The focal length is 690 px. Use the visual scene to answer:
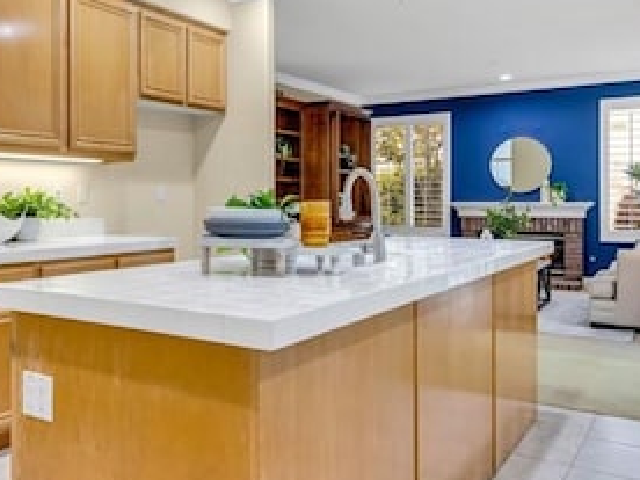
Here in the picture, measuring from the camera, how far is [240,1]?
4.74 metres

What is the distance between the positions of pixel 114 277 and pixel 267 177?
301 cm

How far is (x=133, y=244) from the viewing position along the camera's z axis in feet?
11.6

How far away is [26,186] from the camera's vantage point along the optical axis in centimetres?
360

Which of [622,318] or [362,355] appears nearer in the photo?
[362,355]

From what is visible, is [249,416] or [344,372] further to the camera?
[344,372]

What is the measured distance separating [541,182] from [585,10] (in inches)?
152

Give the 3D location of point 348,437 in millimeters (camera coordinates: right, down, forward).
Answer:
(53, 454, 1679)

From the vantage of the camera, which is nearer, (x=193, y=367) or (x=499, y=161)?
(x=193, y=367)

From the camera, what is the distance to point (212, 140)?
4.86 meters

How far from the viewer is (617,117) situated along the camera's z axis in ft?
29.8

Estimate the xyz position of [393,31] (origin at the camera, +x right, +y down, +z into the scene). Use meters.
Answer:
(0.61, -1.86, 6.24)

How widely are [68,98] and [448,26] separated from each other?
377 centimetres

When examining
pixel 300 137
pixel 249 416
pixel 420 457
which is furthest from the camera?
pixel 300 137

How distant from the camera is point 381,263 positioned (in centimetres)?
235

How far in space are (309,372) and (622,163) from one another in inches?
334

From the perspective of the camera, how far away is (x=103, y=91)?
3.71m

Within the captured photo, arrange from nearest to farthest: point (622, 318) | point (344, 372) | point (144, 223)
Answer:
point (344, 372)
point (144, 223)
point (622, 318)

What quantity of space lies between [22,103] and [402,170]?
25.1 ft

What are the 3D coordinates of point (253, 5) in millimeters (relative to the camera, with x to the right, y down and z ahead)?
(-473, -1638, 4719)

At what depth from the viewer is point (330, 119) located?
8195 millimetres

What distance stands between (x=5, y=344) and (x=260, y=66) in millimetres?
2692

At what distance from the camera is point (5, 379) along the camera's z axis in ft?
9.36
